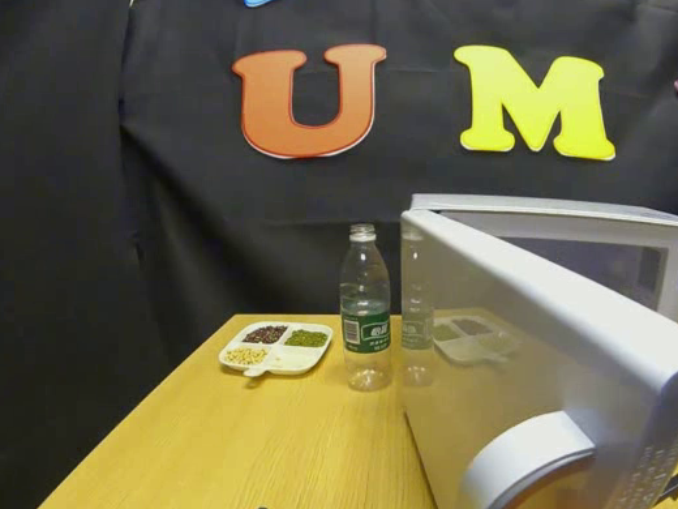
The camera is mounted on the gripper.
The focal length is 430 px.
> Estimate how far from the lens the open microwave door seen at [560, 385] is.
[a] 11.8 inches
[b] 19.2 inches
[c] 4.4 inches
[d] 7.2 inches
c
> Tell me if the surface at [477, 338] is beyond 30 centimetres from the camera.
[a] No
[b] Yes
a
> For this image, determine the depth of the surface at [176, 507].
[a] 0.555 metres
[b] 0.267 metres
b
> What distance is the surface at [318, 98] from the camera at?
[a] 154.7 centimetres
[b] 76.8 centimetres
b
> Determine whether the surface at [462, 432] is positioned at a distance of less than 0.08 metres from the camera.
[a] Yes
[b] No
b
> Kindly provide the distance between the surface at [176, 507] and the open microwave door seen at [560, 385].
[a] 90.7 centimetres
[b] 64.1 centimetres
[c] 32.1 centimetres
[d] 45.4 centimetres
c
